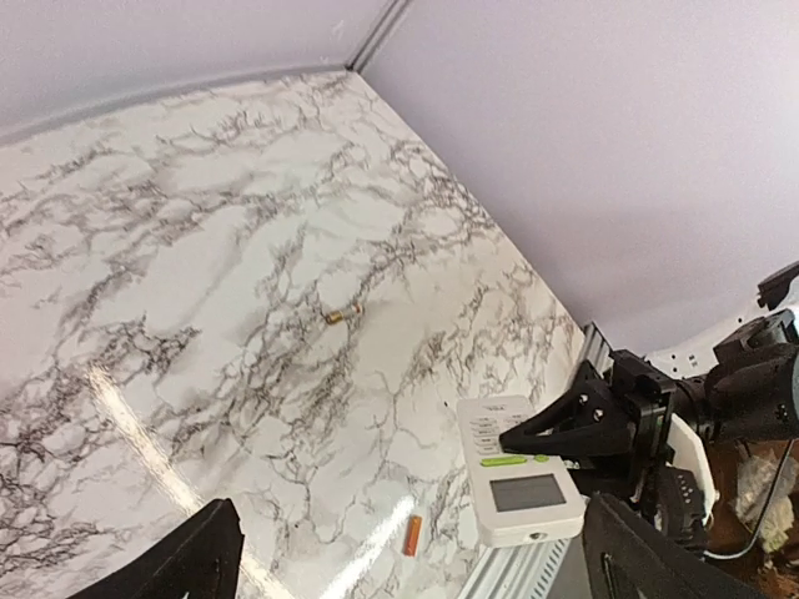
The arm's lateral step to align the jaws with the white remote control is 6.0 centimeters to the right.
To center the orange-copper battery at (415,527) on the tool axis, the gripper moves 0.6 centimeters to the right and 27.7 centimeters down.
